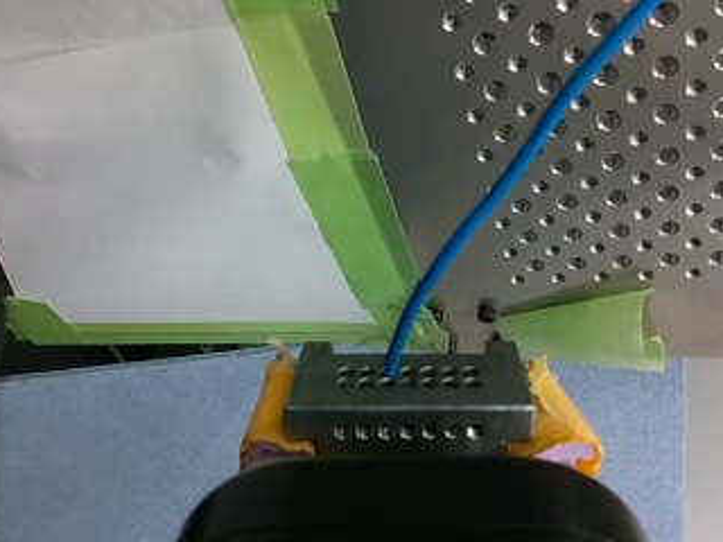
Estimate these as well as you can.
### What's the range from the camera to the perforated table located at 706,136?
Maybe 10.1 in.

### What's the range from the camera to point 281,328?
Maybe 17.4 in.

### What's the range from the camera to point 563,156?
Maybe 11.1 in.

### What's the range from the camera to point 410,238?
Maybe 13.4 in.

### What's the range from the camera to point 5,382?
Maybe 20.3 in.

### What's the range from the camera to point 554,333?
Maybe 14.2 in.

